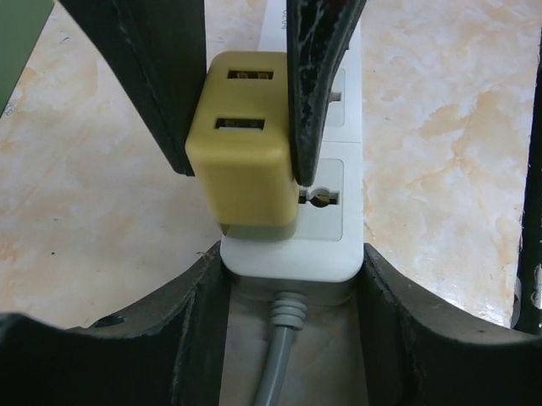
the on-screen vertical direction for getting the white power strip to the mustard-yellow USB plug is up
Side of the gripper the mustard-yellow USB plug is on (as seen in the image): left
